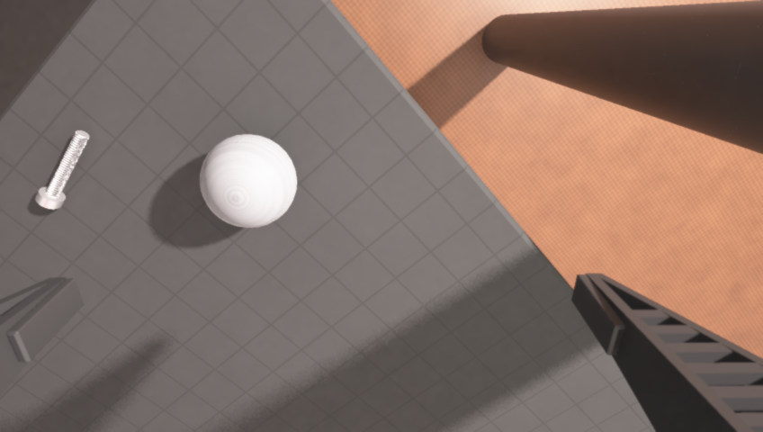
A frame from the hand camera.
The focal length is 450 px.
Operator: how far do my fingers have to go to hit the spot at (x=270, y=418), each way
Robot: 0.060 metres to the left; 0.192 metres down; 0.127 metres forward
Operator: how far do my fingers have to go to hit the spot at (x=754, y=50), each way
Robot: 0.222 metres to the right; 0.031 metres up; 0.179 metres forward
Operator: The bolt - right of the hand or not? Reply YES or NO.
Robot: NO
Operator: How far laterally do the gripper fingers have to travel to be aligned with the ball?
Robot: 0.043 metres to the left
Operator: How far in front of the tool tip does the ball sit along the approach axis, ignoring sideways offset?
Robot: About 0.093 metres
Operator: Where's the spot at (x=71, y=225) relative to the claw, left or right?
Robot: Left
